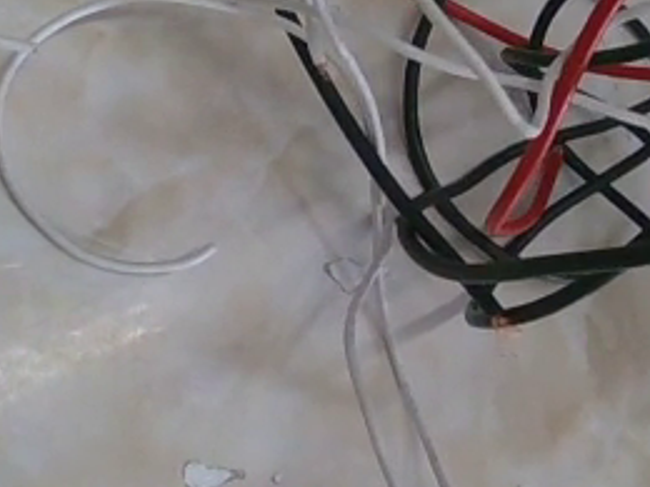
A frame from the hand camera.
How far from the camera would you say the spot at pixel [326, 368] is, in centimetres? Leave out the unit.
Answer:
18.9
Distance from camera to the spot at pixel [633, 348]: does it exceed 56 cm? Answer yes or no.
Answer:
No.
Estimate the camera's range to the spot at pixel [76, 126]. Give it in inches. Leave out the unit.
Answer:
6.6
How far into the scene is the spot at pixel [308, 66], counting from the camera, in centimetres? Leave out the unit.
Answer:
20.1
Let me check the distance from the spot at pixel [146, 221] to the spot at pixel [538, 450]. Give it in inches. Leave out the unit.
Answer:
4.1
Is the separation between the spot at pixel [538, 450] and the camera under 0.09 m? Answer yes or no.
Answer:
No.
